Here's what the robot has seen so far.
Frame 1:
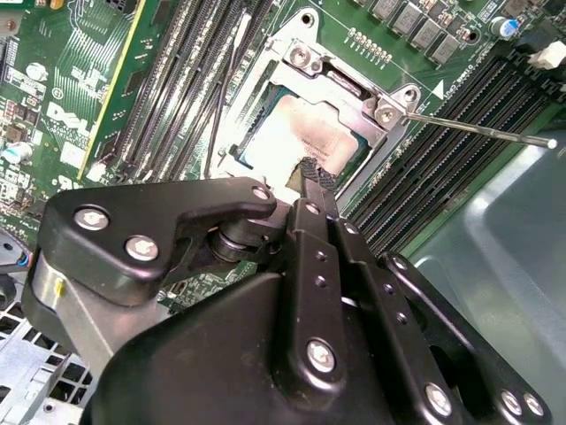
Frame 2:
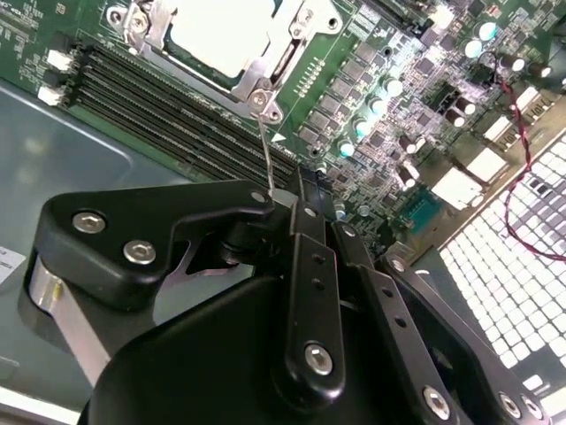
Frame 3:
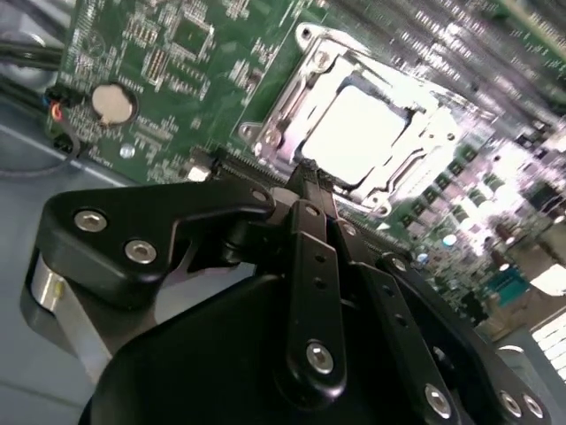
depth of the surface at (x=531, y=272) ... 20.8 cm.
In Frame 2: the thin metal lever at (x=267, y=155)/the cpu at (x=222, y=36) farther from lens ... The thin metal lever.
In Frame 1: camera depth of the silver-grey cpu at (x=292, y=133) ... 16.1 cm.
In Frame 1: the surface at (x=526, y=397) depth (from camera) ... 8.2 cm.
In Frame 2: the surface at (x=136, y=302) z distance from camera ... 7.0 cm.
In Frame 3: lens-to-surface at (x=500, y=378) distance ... 8.3 cm.
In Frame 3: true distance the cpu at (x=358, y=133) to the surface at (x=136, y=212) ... 13.0 cm.
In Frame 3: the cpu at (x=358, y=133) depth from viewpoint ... 18.0 cm.
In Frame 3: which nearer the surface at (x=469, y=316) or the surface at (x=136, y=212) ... The surface at (x=136, y=212).
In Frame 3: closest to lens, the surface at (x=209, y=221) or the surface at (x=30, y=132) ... The surface at (x=209, y=221).
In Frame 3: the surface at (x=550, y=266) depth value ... 20.0 cm.
